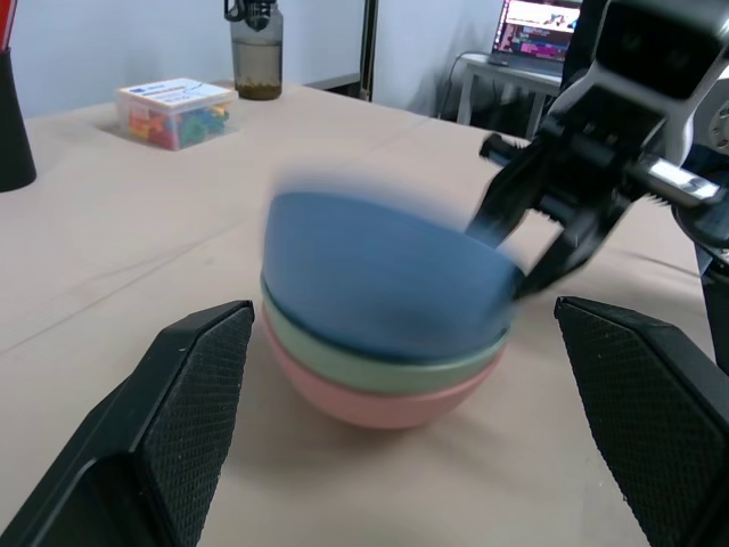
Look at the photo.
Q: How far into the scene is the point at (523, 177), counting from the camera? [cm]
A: 21.9 centimeters
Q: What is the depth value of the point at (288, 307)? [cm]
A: 20.0 centimeters
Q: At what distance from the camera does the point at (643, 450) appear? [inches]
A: 2.8 inches
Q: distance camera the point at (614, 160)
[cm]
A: 19.9 centimeters
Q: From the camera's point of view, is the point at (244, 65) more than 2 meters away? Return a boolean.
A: false
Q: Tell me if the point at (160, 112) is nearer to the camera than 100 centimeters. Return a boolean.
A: true
